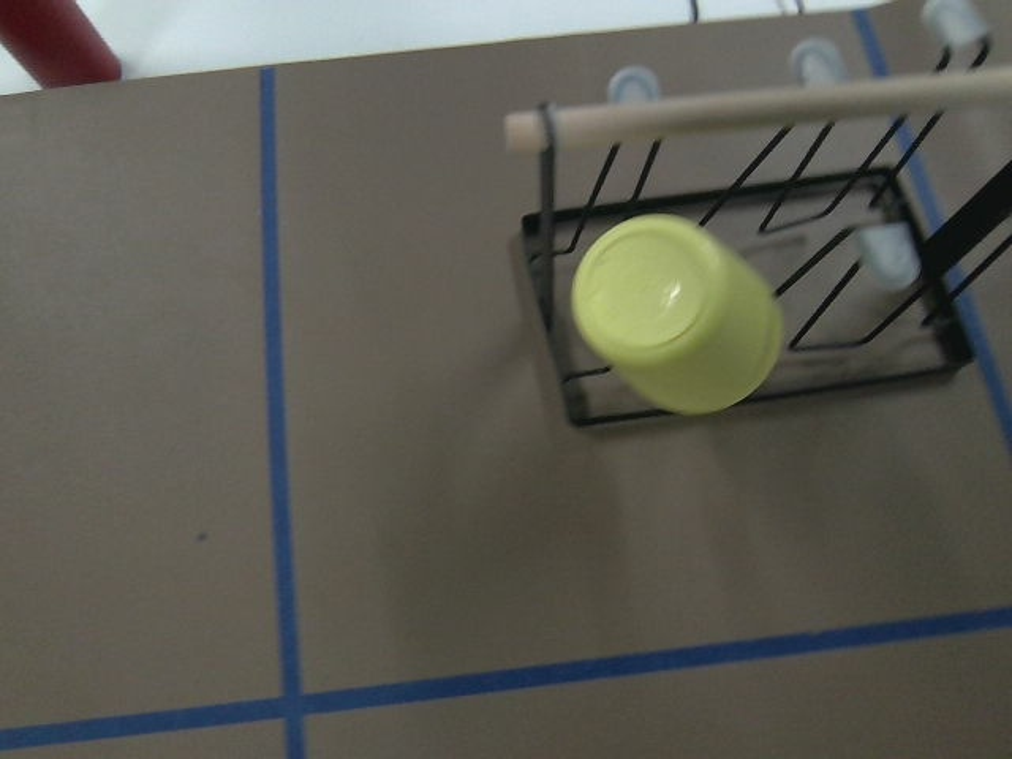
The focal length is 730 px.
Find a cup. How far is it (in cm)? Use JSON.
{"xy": [672, 307], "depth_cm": 25.8}
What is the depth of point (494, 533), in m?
0.39
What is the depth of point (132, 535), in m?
0.40
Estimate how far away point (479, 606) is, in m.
0.38
